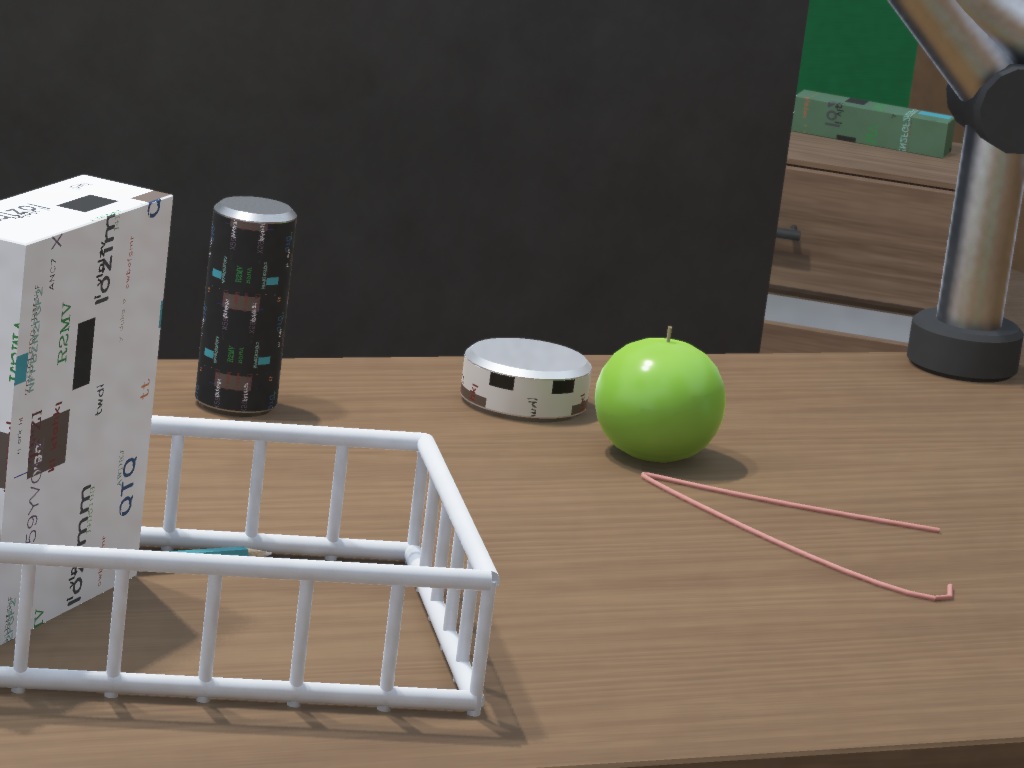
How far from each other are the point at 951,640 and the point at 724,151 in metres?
0.977

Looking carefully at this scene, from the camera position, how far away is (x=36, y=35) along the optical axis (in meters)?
2.794

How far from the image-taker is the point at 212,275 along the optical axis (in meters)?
2.395

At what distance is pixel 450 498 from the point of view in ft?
6.715

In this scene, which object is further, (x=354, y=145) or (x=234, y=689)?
(x=354, y=145)

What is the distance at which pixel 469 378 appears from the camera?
249.1cm

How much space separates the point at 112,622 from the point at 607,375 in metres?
0.578

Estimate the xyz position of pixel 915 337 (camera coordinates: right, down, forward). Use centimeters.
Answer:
(29.1, -3.4, 272.3)

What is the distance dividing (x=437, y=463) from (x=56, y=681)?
29.1 cm

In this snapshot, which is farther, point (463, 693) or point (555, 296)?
point (555, 296)

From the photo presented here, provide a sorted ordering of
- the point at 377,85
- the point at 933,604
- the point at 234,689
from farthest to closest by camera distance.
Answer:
the point at 377,85
the point at 933,604
the point at 234,689

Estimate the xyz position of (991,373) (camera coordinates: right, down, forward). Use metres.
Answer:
(0.344, -0.008, 2.706)

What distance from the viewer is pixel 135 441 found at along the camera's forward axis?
6.761 feet

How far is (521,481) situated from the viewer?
235.2 cm

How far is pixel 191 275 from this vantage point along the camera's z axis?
2.906 meters

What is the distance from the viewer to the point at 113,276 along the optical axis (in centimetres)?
199.5

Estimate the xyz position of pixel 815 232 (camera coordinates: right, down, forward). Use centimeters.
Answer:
(31.5, -15.7, 391.4)

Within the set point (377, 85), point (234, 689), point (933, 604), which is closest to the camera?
point (234, 689)

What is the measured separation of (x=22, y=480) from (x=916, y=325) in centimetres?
94.8

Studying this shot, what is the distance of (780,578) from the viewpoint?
87.76 inches

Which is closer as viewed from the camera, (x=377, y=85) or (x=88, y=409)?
(x=88, y=409)

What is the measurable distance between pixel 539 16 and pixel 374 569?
3.661 feet

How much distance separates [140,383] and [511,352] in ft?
1.633
